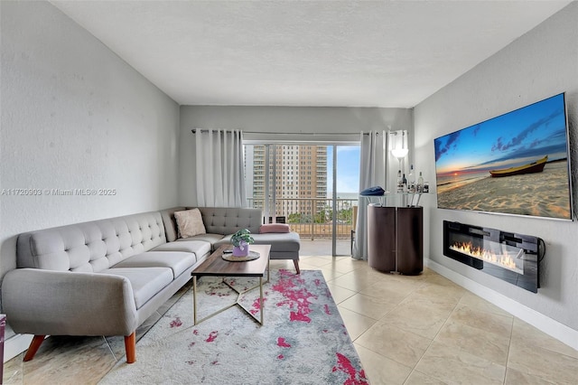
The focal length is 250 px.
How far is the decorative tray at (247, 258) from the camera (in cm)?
246.5
